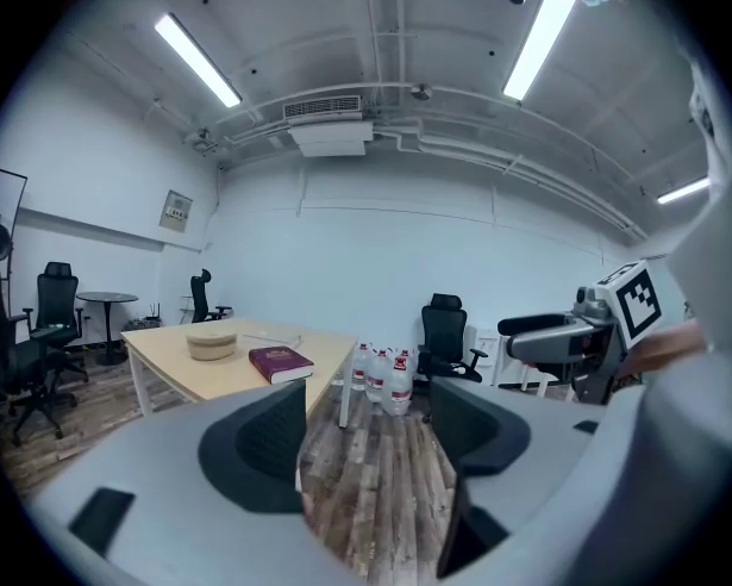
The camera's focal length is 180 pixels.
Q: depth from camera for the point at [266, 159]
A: 2295 millimeters, roughly.
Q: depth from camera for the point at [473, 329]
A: 1775 millimeters, roughly.
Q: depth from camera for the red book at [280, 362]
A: 547 millimeters, roughly.
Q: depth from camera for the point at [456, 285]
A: 1985 millimeters, roughly.
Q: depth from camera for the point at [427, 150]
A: 1631 millimeters, roughly.
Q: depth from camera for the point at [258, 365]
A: 528 millimeters, roughly.
